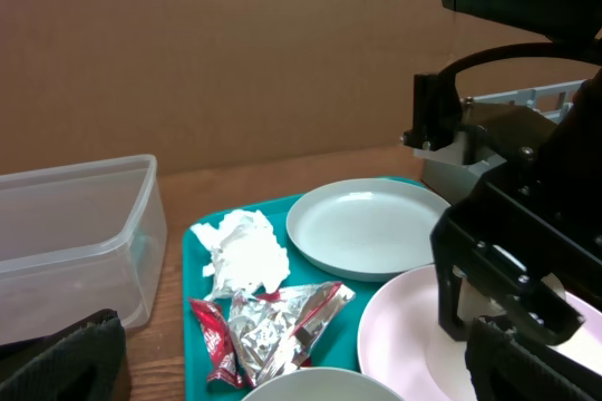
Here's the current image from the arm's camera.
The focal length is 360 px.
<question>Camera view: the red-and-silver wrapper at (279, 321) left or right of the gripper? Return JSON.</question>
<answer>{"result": "left"}</answer>
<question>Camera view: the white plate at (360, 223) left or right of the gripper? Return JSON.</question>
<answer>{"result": "right"}</answer>
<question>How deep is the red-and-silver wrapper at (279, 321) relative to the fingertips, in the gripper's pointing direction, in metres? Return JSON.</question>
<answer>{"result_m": 0.136}</answer>
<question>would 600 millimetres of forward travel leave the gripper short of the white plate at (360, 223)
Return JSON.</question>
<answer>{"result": false}</answer>
